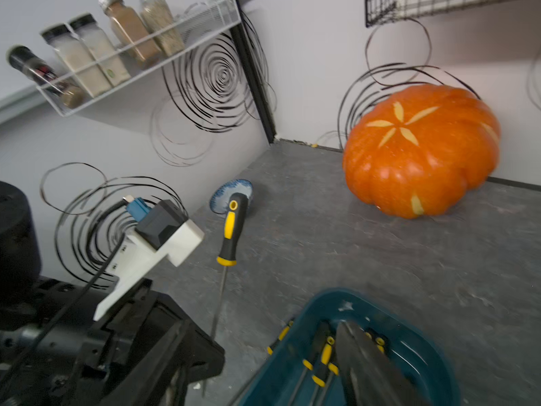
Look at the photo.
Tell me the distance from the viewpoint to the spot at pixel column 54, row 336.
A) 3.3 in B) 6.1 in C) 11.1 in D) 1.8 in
B) 6.1 in
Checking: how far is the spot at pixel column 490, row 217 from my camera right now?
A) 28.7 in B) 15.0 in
B) 15.0 in
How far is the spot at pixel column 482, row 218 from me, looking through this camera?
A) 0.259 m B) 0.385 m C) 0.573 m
B) 0.385 m
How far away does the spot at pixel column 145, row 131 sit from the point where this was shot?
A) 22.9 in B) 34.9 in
A) 22.9 in
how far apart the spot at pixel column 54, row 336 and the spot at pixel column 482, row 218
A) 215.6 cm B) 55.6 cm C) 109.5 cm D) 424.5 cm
B) 55.6 cm
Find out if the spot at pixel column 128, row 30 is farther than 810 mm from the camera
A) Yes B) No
B) No
